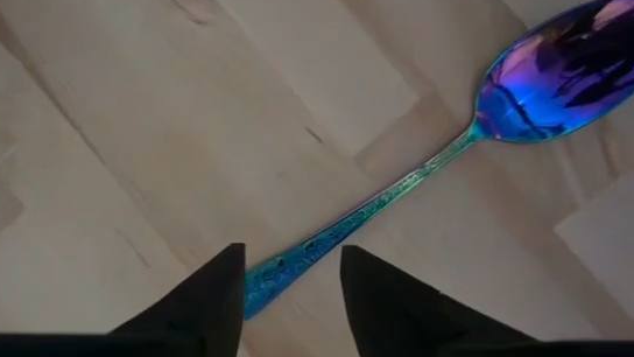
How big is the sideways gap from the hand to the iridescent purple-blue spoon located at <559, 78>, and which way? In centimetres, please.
9.8 centimetres right.
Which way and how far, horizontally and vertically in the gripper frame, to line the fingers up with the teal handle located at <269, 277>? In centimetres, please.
0.9 centimetres left, 3.8 centimetres down.
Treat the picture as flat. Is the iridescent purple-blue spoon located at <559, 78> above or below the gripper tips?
Above.
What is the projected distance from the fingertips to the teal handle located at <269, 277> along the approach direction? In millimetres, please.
55 millimetres.
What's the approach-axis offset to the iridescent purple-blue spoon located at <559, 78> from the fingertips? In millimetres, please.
48 millimetres.
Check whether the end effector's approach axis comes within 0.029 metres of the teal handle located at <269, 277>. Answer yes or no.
No.
